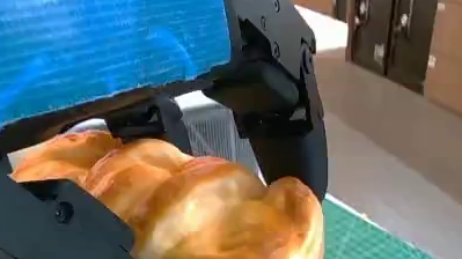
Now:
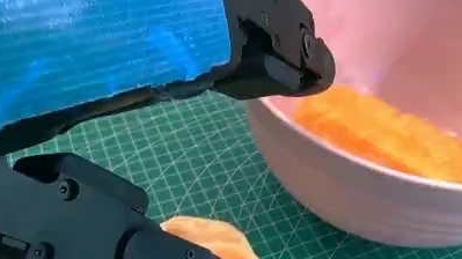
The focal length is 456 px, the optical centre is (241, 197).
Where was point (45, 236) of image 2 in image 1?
on the gripper
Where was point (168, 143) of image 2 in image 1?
out of view
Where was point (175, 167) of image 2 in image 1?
out of view
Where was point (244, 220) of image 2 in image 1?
out of view
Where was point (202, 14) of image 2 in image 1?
moved
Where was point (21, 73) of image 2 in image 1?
on the gripper
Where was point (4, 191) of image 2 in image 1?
on the gripper
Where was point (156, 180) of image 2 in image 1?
out of view
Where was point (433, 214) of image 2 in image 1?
out of view
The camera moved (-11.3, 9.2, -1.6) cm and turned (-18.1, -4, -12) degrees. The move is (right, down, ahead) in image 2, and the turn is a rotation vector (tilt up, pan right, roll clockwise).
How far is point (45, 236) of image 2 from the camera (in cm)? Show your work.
Match in image 1: it moves with the camera, so can't triangulate
Depth by eye ≈ 8.3 cm
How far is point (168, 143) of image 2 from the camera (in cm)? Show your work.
Match in image 1: out of view, so can't triangulate
Depth by eye ≈ 30.9 cm
